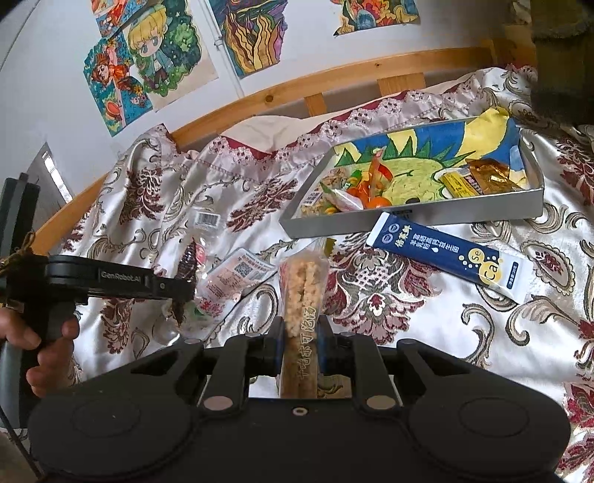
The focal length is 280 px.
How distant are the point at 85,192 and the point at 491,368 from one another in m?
0.834

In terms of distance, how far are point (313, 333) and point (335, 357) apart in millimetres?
36

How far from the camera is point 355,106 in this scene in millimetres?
612

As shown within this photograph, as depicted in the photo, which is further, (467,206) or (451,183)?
(451,183)

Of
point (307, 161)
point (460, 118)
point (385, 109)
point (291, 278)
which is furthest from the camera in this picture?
point (307, 161)

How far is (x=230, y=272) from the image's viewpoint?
1.209ft

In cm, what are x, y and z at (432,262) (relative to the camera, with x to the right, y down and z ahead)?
(12.8, 0.6, 24.8)

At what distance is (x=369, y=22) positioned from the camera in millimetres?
505

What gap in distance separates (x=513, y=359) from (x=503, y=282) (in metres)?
0.074

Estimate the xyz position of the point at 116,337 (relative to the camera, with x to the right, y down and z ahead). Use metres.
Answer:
(-0.266, 0.118, 0.325)

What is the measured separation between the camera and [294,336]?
4.99 inches

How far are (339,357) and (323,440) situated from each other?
0.045 metres

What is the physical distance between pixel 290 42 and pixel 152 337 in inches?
29.00

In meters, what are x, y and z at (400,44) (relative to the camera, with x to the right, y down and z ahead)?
(0.255, -0.546, 0.527)

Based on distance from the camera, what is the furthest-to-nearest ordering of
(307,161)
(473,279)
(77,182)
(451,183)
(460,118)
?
(77,182) → (307,161) → (460,118) → (451,183) → (473,279)

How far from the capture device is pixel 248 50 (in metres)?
0.598

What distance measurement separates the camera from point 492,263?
0.703ft

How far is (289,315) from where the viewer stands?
130mm

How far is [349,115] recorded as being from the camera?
21.40 inches

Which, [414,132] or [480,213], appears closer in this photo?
[480,213]

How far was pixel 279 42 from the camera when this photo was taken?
22.76 inches

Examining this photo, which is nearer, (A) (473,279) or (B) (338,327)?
(A) (473,279)

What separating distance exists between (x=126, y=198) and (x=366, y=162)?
0.502 m
